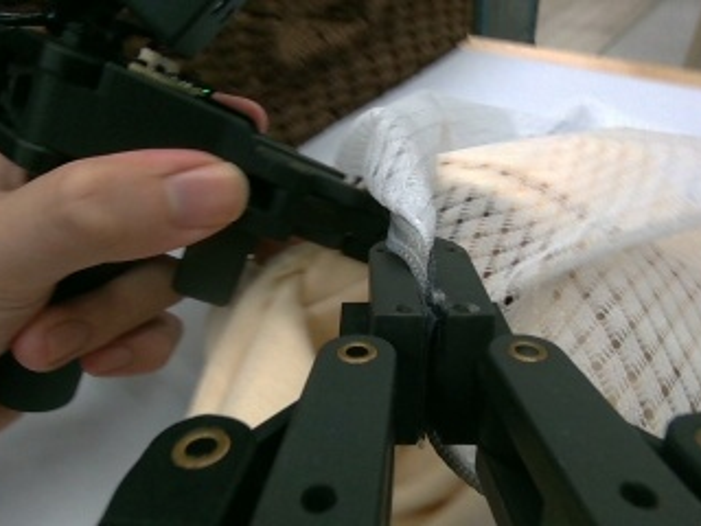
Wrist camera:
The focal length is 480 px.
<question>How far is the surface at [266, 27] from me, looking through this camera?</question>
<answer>The camera is 10.8 inches from the surface at [266, 27].</answer>
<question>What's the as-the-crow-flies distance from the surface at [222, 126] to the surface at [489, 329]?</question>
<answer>They're about 3.5 inches apart.</answer>
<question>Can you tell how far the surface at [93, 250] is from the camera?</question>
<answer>It's roughly 4.5 inches from the lens.</answer>
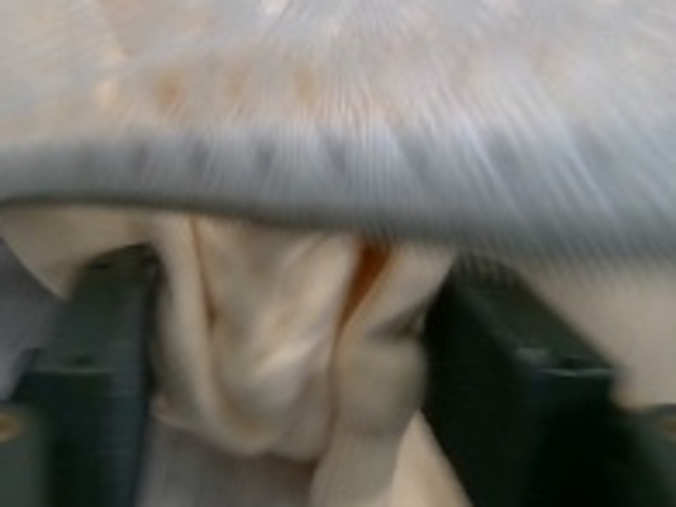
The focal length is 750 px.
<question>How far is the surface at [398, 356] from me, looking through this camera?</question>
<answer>The camera is 3.9 inches from the surface at [398, 356].</answer>
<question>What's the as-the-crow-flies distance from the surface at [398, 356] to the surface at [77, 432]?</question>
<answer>They're about 1.7 inches apart.</answer>
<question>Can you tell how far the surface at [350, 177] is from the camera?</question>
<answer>It's roughly 3.7 inches from the lens.</answer>
